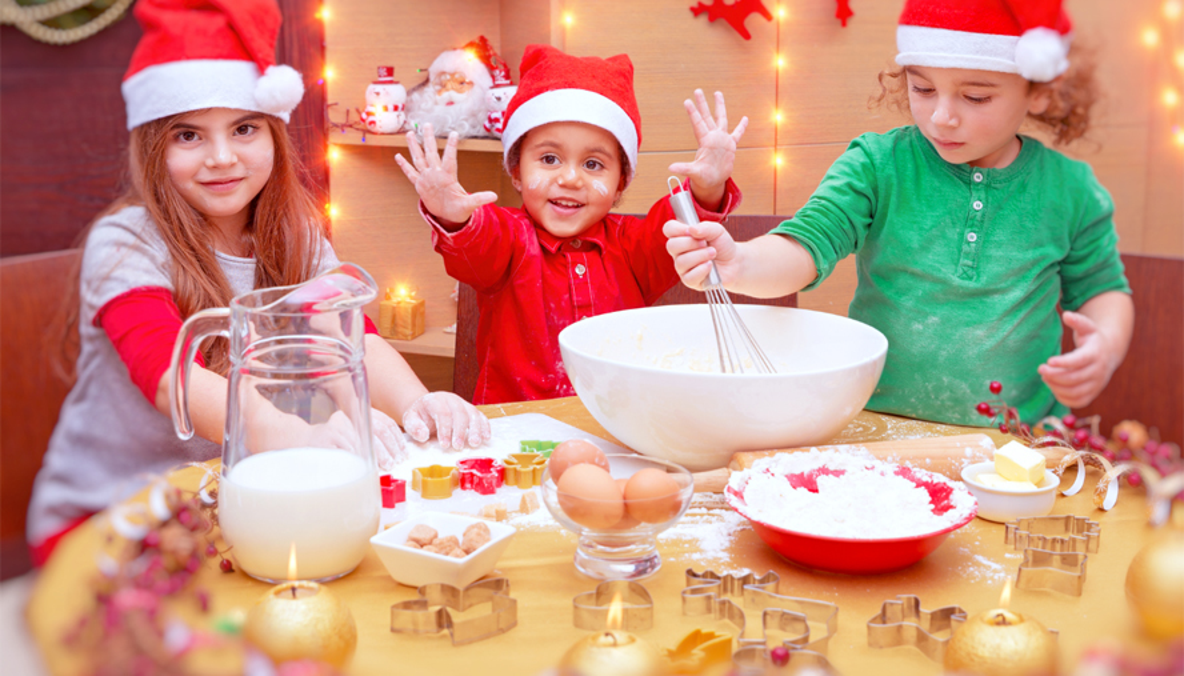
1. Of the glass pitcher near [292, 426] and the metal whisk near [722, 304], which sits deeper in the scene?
metal whisk
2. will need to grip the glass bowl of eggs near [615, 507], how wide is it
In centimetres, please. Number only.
10.7
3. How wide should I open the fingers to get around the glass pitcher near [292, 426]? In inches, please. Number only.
5.5
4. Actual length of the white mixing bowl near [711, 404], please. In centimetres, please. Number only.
27.0
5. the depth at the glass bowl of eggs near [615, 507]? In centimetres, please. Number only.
92.4
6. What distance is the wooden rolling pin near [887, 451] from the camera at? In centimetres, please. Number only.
111.5
